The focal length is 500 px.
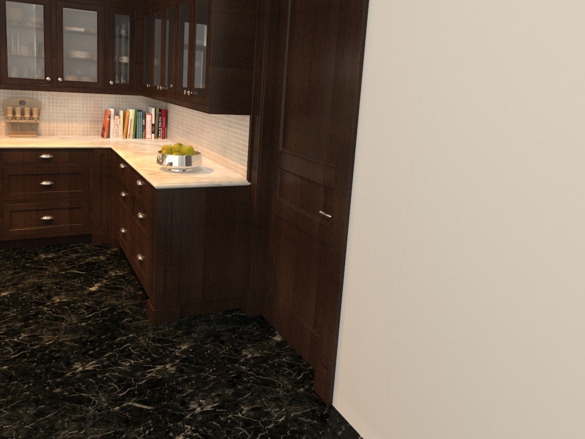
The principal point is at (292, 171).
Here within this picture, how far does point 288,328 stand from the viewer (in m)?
3.08

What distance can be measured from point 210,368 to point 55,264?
1.97 m

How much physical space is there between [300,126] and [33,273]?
8.03 feet

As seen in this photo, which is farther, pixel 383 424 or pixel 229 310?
pixel 229 310

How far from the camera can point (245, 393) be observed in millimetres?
2563

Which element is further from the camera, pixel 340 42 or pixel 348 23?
pixel 340 42

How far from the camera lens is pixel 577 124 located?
1375mm

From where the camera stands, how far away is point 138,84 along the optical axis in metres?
4.81

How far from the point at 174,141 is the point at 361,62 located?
309 centimetres

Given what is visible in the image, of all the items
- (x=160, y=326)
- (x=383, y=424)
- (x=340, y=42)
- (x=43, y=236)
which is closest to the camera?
(x=383, y=424)

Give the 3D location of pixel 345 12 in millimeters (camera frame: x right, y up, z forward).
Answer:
(262, 789, 2496)

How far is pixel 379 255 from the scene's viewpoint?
2161 mm

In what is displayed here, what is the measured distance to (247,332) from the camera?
3.18 metres

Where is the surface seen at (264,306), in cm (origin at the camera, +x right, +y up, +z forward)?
(-19, -90, 339)

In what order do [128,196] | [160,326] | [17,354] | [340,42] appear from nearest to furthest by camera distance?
[340,42] < [17,354] < [160,326] < [128,196]

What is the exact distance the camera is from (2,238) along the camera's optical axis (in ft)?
13.9

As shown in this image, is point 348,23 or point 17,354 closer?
point 348,23

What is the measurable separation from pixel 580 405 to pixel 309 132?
1.82 m

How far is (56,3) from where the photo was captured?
4361 mm

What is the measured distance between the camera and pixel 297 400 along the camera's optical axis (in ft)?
8.32

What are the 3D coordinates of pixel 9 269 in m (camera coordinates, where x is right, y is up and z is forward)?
(-2.18, -0.75, 3.89)

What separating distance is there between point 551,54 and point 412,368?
1.27 m

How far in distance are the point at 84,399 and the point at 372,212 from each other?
1647mm
